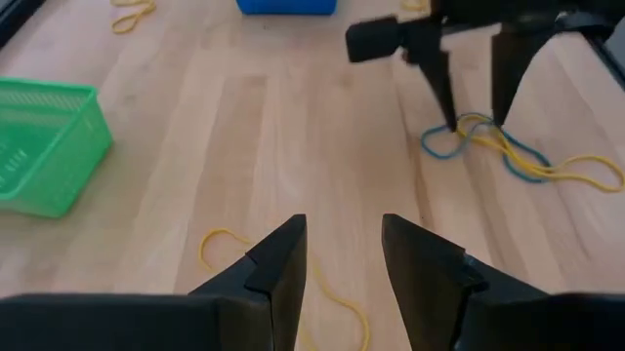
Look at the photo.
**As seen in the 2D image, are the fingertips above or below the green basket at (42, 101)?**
Below

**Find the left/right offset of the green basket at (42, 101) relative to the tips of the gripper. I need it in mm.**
Left 260 mm

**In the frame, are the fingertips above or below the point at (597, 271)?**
Above

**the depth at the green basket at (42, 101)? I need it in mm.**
286 mm

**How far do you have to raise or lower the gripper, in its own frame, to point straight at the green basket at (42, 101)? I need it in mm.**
Up 24 mm

